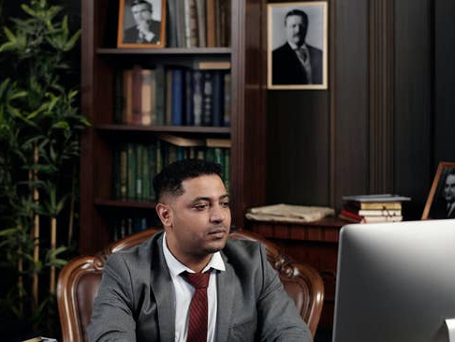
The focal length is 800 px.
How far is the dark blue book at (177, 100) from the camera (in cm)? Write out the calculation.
Endpoints: (177, 69), (177, 125)
Actual size ≈ 25.3 cm
Apparent size = 125 − 69 = 56 px
Distance from the camera = focal length × actual size ÷ apparent size = 800 × 25.3 ÷ 56 = 361.4 cm
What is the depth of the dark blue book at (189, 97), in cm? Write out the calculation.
Endpoints: (189, 69), (189, 125)
Actual size ≈ 25.0 cm
Apparent size = 125 − 69 = 56 px
Distance from the camera = focal length × actual size ÷ apparent size = 800 × 25.0 ÷ 56 = 357.1 cm
